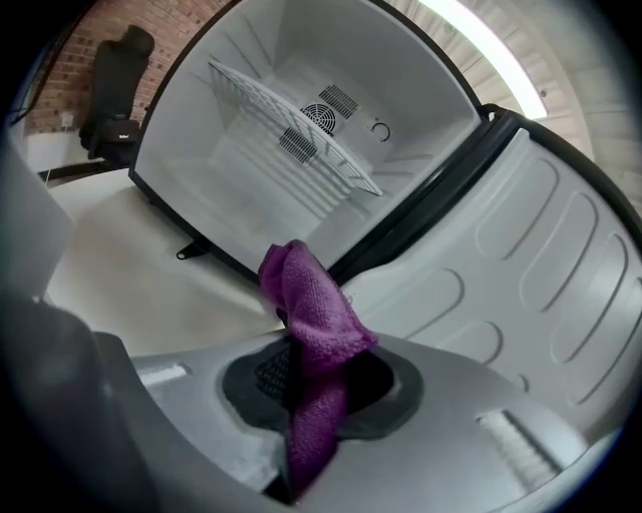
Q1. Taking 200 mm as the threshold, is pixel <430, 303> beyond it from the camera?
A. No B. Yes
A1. A.

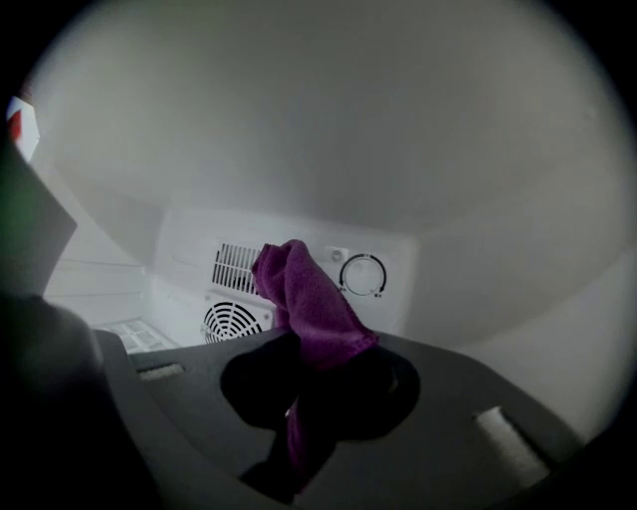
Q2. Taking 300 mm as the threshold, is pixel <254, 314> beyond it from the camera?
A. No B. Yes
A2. A.

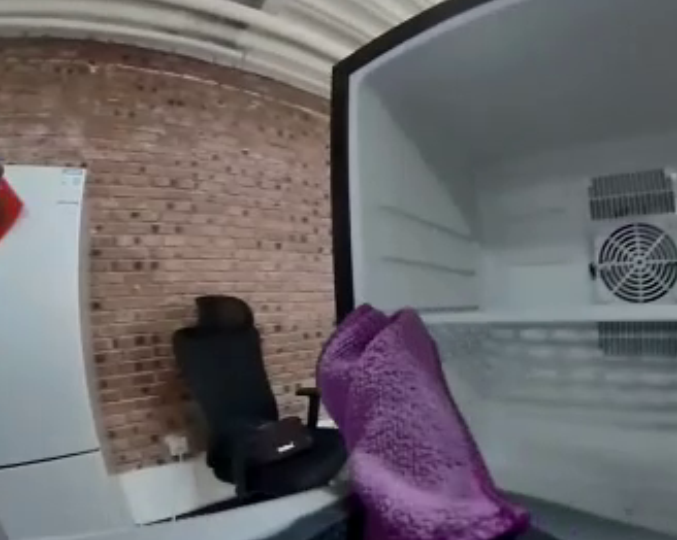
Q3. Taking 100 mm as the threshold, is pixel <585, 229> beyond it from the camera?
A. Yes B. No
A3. A.

